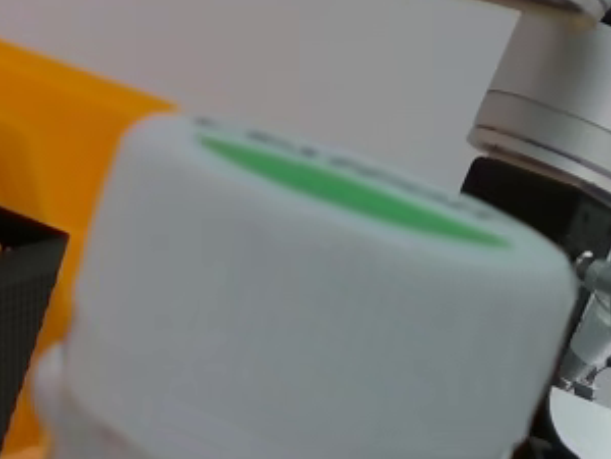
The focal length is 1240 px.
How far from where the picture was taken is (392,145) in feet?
2.644

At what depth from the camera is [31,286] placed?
30.6 centimetres

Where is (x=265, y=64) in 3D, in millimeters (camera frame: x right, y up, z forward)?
(-26, 108, 813)

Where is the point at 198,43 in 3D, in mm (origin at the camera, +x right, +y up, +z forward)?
(-69, 121, 820)

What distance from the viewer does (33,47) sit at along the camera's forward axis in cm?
83.8

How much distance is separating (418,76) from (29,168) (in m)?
0.460

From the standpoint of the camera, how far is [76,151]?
500 millimetres

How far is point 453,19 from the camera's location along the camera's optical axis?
785 mm

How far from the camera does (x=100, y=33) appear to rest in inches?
32.71

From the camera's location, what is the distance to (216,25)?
0.815 m

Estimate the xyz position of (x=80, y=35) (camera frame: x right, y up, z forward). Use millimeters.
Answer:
(-146, 127, 834)

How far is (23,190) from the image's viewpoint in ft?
1.216

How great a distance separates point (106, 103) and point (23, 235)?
0.186 m

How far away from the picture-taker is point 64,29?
83.5 centimetres
